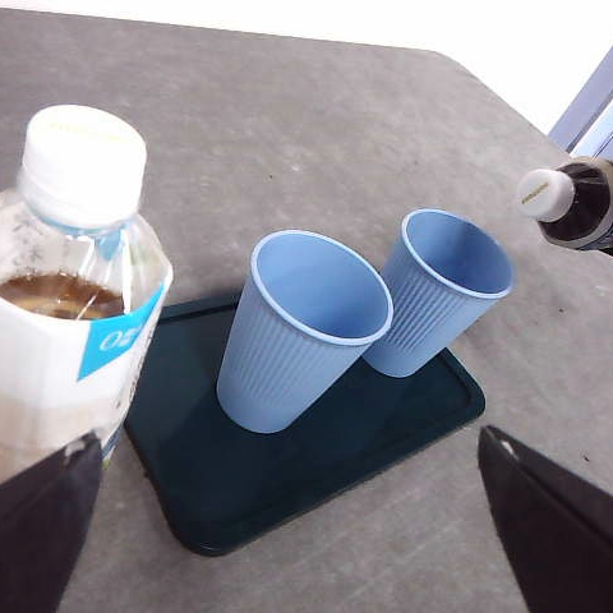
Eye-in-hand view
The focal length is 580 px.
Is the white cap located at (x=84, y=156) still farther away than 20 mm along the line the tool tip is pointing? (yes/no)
yes

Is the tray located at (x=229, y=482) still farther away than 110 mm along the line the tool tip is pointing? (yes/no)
yes

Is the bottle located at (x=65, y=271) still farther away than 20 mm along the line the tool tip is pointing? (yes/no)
yes

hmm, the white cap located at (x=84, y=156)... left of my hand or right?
Confirmed: left.

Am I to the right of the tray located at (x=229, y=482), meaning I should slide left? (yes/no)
yes

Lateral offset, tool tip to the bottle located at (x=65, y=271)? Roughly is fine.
About 6 cm left.

